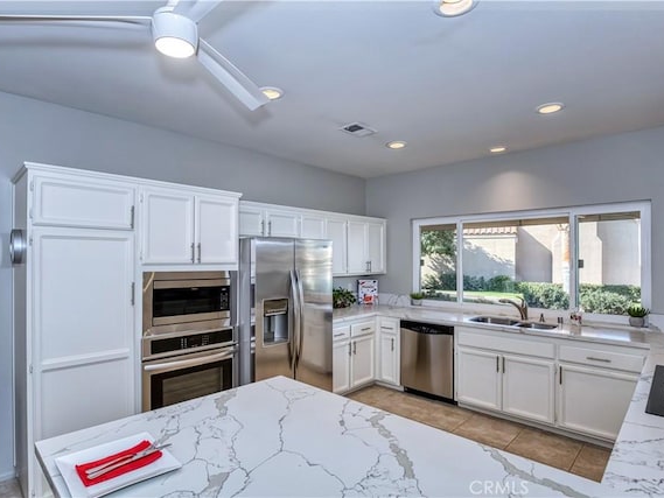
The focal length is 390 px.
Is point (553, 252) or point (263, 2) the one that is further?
point (553, 252)

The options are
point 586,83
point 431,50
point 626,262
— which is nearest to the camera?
point 431,50

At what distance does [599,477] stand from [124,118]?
4370 millimetres

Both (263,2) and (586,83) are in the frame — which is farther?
(586,83)

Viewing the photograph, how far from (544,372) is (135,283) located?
10.8 feet

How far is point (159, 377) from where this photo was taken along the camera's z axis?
8.68 feet

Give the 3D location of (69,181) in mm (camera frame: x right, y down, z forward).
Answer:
(-1553, -400, 2286)

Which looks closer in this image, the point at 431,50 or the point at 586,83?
the point at 431,50

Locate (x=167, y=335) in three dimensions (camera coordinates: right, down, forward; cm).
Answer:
(-114, 59, 268)

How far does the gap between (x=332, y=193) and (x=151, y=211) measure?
2704mm

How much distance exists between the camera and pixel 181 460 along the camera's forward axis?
1.19 meters

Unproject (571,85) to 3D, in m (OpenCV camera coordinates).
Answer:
(1.53, -1.05, 2.55)

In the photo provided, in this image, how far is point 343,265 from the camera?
4.63 meters

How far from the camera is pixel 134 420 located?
148 cm

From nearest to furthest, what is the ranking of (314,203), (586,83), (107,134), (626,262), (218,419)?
1. (218,419)
2. (586,83)
3. (107,134)
4. (626,262)
5. (314,203)

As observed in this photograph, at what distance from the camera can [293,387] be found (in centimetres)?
183

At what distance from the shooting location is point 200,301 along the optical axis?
2881 millimetres

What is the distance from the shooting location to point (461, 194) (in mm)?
4570

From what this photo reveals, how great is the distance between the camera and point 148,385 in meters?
2.60

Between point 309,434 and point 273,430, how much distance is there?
0.43 ft

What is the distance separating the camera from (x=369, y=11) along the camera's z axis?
5.85 feet

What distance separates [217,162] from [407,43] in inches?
91.1

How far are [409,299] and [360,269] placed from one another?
77cm
